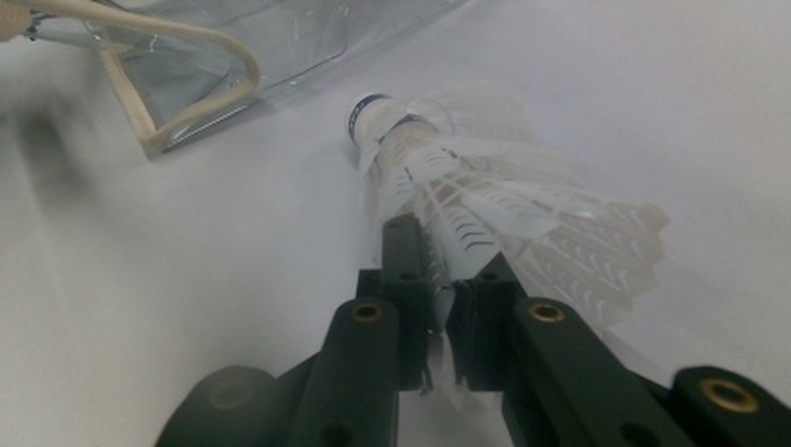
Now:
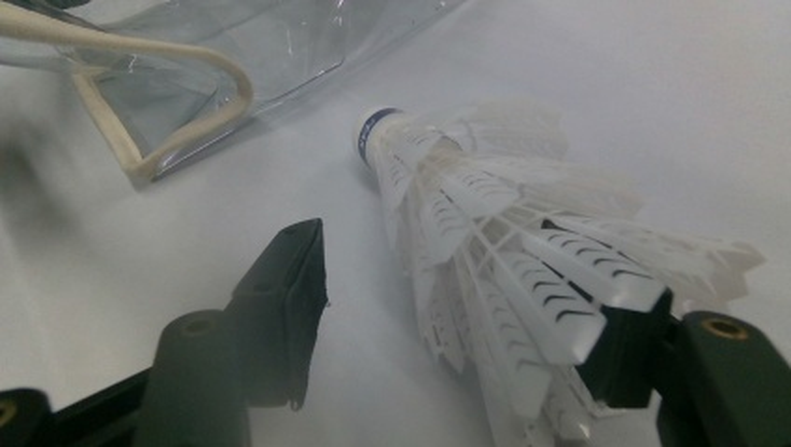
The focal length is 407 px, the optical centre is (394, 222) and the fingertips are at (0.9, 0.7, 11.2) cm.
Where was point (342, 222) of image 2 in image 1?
[330, 197]
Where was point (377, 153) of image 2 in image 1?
[363, 133]
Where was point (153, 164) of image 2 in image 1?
[165, 137]
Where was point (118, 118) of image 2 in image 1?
[138, 93]
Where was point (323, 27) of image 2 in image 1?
[329, 18]
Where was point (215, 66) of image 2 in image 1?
[227, 49]
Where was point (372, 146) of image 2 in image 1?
[359, 127]
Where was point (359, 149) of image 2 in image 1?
[349, 131]
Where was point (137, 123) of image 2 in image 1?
[154, 99]
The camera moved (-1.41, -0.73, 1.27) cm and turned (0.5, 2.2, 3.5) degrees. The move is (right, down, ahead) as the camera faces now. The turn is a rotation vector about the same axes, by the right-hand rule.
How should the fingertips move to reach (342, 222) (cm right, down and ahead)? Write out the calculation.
Match in image 1: (330, 197)
Lens distortion: small
With the camera's turn undone = (330, 197) rotated by (-0.5, -2.2, -3.5) degrees = (313, 205)
Shift in x = 313 - 342 = -29 px
Pixels from centre = 313 - 394 = -81 px
Depth = (focal length · move right - pixels from centre · move ahead) / shift = (407 · (-1.41) - (-81) · 1.27) / (-29) = (-573.87 - (-102.87)) / (-29) = -471 / (-29) = 16.2 cm
Right of the camera = (x - centre x) · depth / focal length = (342 - 394) · 16.2 / 407 = -2.1 cm
Down from the camera = (y - centre y) · depth / focal length = (222 - 222) · 16.2 / 407 = 0.0 cm
From the fingertips = (right, down, depth) - fingertips = (-2.1, 0.0, 16.2) - (0.9, 0.7, 11.2) = (-3.0, -0.7, 5.0) cm
If I closed now, would that point be between the fingertips? no
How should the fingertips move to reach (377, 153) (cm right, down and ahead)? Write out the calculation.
Match in image 1: (363, 133)
Lens distortion: small
With the camera's turn undone = (363, 133) rotated by (-0.5, -2.2, -3.5) degrees = (342, 139)
Shift in x = 342 - 377 = -35 px
Pixels from centre = 342 - 394 = -52 px
Depth = (focal length · move right - pixels from centre · move ahead) / shift = (407 · (-1.41) - (-52) · 1.27) / (-35) = (-573.87 - (-66.04)) / (-35) = -507.83 / (-35) = 14.5 cm
Right of the camera = (x - centre x) · depth / focal length = (377 - 394) · 14.5 / 407 = -0.6 cm
Down from the camera = (y - centre y) · depth / focal length = (153 - 222) · 14.5 / 407 = -2.5 cm
From the fingertips = (right, down, depth) - fingertips = (-0.6, -2.5, 14.5) - (0.9, 0.7, 11.2) = (-1.5, -3.2, 3.3) cm
If I closed now, would that point be between the fingertips? no
